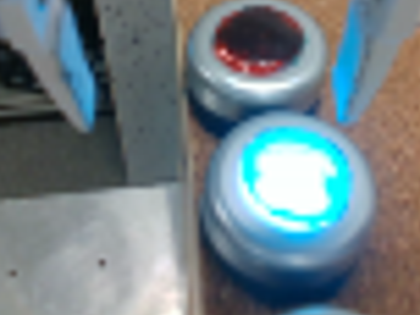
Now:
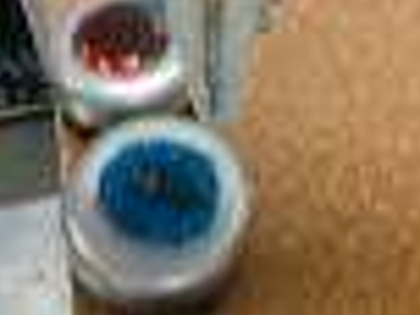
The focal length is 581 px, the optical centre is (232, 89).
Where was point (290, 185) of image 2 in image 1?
[401, 191]
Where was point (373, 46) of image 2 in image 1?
out of view
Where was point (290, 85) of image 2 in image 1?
[401, 100]
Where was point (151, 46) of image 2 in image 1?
[284, 52]
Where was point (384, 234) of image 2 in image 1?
out of view
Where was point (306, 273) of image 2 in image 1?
[418, 274]
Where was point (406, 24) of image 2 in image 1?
out of view
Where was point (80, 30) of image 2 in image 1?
[220, 31]
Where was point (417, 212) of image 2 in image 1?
out of view
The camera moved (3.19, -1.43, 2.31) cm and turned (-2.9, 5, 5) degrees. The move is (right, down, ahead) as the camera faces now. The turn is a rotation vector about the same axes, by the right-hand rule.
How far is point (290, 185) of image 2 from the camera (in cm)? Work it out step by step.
Same point in image 1: (401, 191)
Lens distortion: small
Without the rotation = (401, 191) rotated by (2.9, -5, -5) degrees = (353, 147)
Shift in x = 353 - 290 = 63 px
Pixels from centre = 353 - 232 = 121 px
Depth = (focal length * move right - pixels from centre * move ahead) / shift = (581 * 3.19 - 121 * 2.31) / 63 = (1853.39 - 279.51) / 63 = 1573.88 / 63 = 25.0 cm
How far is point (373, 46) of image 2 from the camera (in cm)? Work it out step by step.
Same point in image 1: out of view, so can't triangulate
Depth ≈ 30.0 cm
